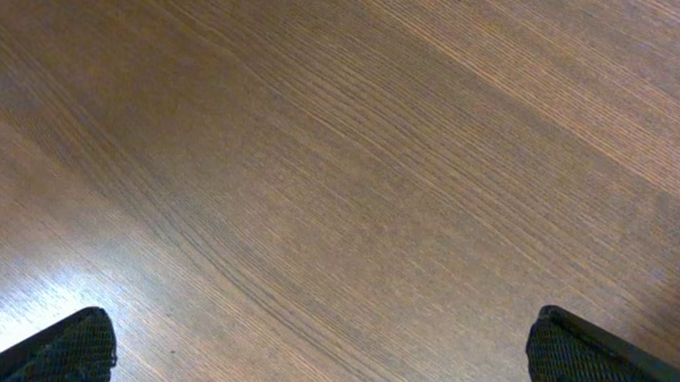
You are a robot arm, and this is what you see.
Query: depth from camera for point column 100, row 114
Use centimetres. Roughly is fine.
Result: Approx. 40 centimetres.
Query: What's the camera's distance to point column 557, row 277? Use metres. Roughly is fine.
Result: Approx. 0.35 metres.
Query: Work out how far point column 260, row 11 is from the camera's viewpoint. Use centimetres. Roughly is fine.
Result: Approx. 38 centimetres.
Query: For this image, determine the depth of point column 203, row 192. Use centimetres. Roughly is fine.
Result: Approx. 39 centimetres.
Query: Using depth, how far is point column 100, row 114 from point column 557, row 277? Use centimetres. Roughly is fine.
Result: Approx. 43 centimetres.
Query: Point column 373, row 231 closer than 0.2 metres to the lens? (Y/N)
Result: N.
